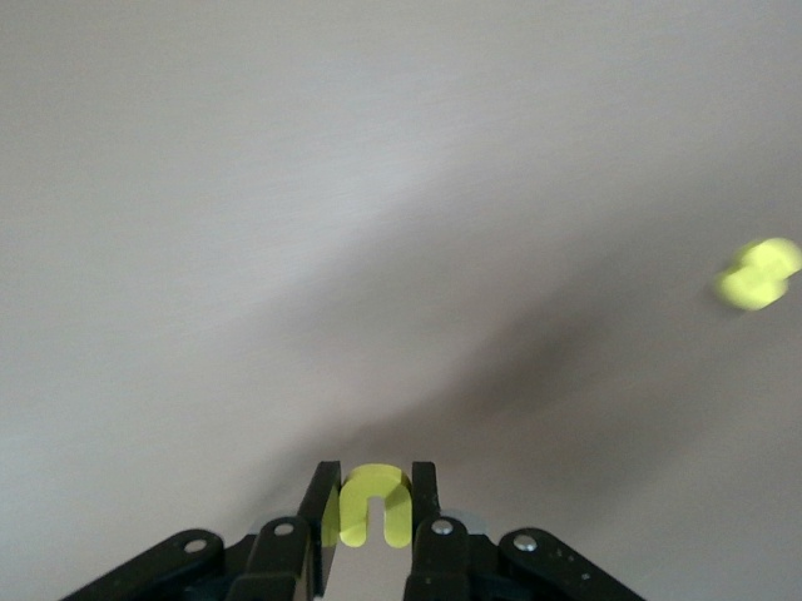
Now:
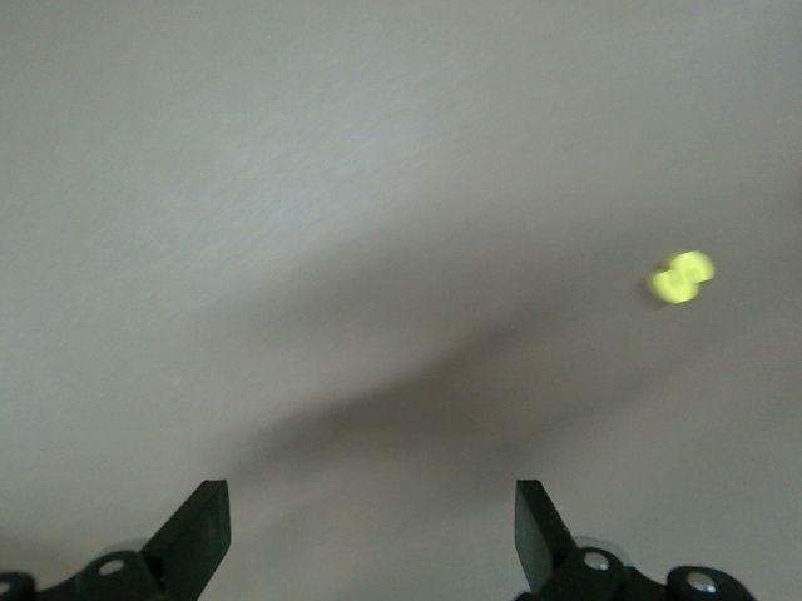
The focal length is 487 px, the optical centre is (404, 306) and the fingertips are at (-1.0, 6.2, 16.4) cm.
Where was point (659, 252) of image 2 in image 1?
[725, 247]
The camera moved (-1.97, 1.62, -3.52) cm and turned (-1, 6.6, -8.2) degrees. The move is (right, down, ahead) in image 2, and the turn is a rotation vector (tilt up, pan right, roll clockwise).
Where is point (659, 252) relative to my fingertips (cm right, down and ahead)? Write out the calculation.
Same point in image 1: (725, 247)
Lens distortion: small
Corrected for the turn = (725, 247) rotated by (1, -6.6, 8.2) degrees = (656, 282)
Shift in y = 282 - 252 = 30 px
Pixels from centre = 282 - 306 = -24 px
Depth = (focal length * move down - pixels from centre * move ahead) / shift = (487 * 1.62 - (-24) * (-3.52)) / 30 = (788.94 - 84.48) / 30 = 704.46 / 30 = 23.5 cm
Right of the camera = (x - centre x) * depth / focal length = (659 - 404) * 23.5 / 487 = 12.3 cm
Down from the camera = (y - centre y) * depth / focal length = (252 - 306) * 23.5 / 487 = -2.6 cm
From the fingertips = (right, down, depth) - fingertips = (12.3, -2.6, 23.5) - (-1.0, 6.2, 16.4) = (13.3, -8.8, 7.1) cm
If I closed now, would that point be between the fingertips? no
